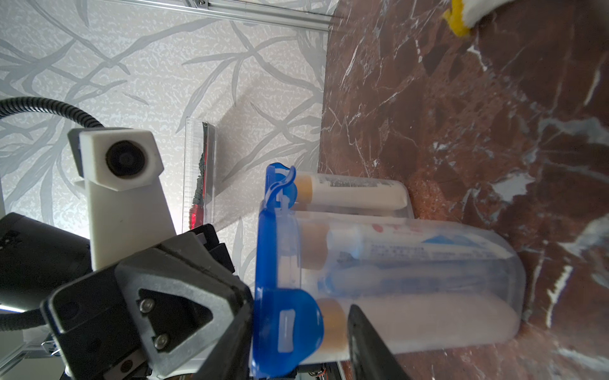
### How far does the camera sit from the lid at x=288, y=322?
approximately 3.4 inches

